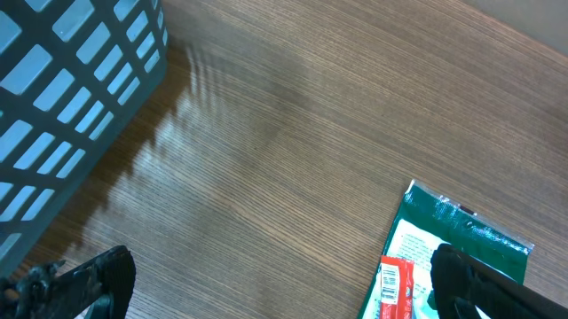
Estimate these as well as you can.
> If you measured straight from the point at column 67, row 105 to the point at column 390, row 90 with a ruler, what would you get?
30.5 cm.
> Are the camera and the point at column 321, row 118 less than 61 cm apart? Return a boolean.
True
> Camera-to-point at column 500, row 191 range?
31.3 cm.
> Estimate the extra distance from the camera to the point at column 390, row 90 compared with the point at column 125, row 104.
7.8 cm.
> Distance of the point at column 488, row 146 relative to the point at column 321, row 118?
19.6 cm.
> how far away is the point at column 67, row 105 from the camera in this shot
18.6 cm.
